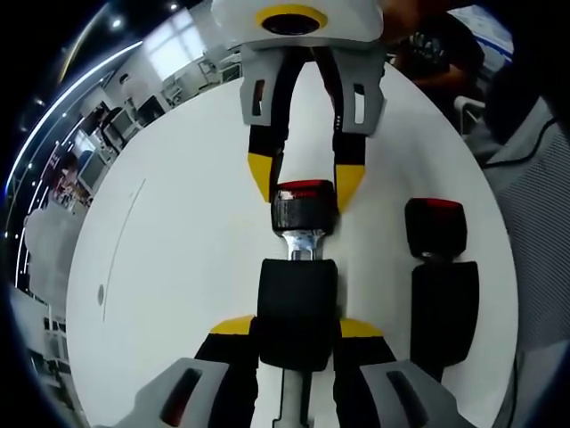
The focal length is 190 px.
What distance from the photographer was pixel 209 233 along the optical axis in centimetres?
17.8

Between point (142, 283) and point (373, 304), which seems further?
point (142, 283)

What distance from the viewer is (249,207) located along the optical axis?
180 millimetres

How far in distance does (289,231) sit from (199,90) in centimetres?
432.9

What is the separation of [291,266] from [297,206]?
0.049 m

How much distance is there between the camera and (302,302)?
105mm

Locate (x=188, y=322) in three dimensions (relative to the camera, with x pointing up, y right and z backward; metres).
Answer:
(-0.089, -0.099, -0.141)

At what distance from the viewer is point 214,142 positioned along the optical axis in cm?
25.7

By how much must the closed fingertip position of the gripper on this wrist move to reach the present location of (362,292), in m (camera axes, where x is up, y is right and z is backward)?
(0.011, 0.046, -0.010)

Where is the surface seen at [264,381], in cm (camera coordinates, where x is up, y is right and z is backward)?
(-11.7, -2.3, -10.8)

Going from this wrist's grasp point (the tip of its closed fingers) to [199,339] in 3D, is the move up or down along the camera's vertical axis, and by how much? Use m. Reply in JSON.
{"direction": "down", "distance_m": 0.041}

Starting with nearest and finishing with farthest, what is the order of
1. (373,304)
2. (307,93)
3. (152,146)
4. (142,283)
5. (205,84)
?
(373,304), (142,283), (307,93), (152,146), (205,84)

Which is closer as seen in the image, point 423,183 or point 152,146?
point 423,183

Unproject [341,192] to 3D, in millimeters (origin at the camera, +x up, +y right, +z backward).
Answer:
(26, 35, -137)

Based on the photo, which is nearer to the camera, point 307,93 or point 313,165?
point 313,165

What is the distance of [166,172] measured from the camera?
10.20 inches

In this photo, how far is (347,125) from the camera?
0.345ft

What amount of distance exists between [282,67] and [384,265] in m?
0.162

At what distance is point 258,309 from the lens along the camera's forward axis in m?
0.109

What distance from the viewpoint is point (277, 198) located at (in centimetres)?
15.0

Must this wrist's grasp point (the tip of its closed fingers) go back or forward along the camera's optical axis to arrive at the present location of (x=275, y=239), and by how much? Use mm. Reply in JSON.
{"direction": "forward", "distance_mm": 44}

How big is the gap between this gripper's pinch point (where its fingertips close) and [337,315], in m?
0.028

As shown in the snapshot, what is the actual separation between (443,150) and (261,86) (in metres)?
0.212

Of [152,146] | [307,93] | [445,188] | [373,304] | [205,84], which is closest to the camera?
[373,304]

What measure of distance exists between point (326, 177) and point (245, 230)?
0.091m

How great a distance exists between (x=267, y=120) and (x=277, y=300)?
0.397 feet

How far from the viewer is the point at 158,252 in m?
0.185
